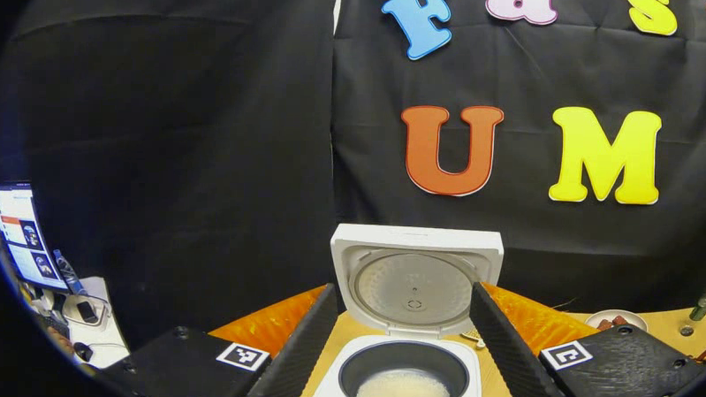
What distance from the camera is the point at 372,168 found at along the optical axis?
0.923m

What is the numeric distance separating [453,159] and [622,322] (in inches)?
28.68

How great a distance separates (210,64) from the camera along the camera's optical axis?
0.655m

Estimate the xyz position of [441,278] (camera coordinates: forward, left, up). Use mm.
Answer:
(354, -113, -126)

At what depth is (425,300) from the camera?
384mm

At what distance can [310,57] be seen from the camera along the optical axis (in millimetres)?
842

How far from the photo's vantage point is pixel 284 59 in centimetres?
79.3

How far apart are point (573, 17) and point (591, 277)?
864 mm

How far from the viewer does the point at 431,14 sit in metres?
0.697

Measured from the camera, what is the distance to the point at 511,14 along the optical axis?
0.553 meters

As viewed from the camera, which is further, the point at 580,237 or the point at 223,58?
the point at 223,58

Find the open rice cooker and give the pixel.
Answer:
[400, 392]

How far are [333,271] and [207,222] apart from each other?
20.13 inches

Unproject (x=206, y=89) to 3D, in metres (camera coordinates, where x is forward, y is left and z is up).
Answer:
(0.673, 0.437, 0.324)

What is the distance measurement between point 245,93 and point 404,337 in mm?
805

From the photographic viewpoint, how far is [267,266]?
0.894 m

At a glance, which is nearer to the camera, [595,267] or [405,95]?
[595,267]

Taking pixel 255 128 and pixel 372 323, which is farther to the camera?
pixel 255 128
